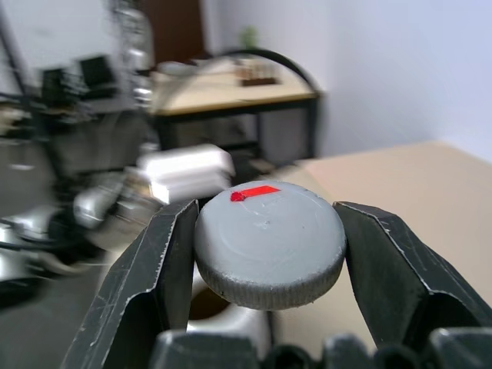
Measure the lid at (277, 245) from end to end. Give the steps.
True span ~ 4.2 cm
Edge pixels: (194, 245), (345, 245)
Span in pixels = 345 - 194 = 151 px
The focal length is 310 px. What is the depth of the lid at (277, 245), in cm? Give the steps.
Depth = focal length * true span / span in pixels = 310 * 4.2 / 151 = 8.6 cm
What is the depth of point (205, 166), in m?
0.146
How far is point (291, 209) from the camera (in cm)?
9.8
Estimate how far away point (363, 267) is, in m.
0.079
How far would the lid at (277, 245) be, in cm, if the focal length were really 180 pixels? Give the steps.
Depth = focal length * true span / span in pixels = 180 * 4.2 / 151 = 5.0 cm
